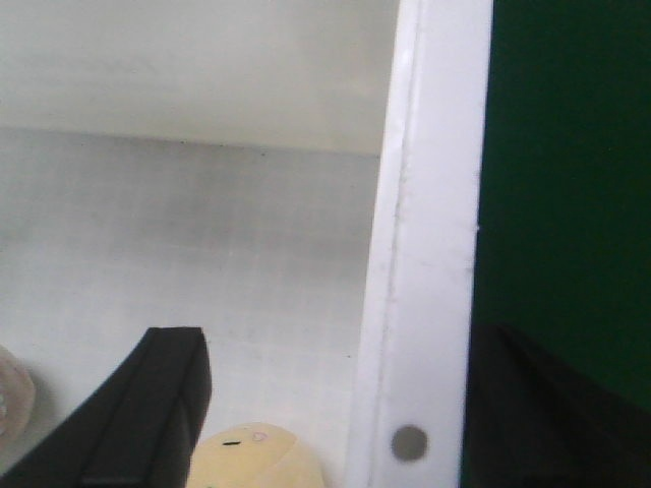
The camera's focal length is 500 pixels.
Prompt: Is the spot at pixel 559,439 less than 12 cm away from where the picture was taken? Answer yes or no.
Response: yes

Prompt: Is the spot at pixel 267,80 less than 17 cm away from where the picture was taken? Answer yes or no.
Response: no

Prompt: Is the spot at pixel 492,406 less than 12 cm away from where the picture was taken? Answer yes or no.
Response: yes

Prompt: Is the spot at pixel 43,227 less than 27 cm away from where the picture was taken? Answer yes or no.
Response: no

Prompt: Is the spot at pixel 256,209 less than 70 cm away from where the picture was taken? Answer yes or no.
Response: yes

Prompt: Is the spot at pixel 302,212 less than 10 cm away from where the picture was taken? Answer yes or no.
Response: no

